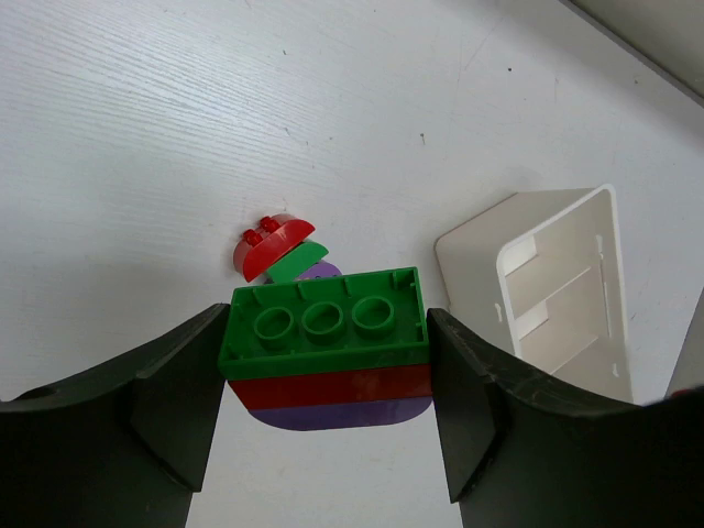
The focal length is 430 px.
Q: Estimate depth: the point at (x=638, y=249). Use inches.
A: approximately 22.4 in
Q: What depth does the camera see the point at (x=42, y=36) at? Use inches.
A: approximately 9.9 in
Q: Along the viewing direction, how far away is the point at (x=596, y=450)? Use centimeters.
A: approximately 5.0 cm
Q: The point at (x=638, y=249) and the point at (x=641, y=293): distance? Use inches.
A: approximately 2.7 in
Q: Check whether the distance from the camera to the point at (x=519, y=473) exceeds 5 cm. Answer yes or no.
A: yes
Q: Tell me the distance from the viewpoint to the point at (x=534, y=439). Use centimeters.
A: approximately 6.5 cm
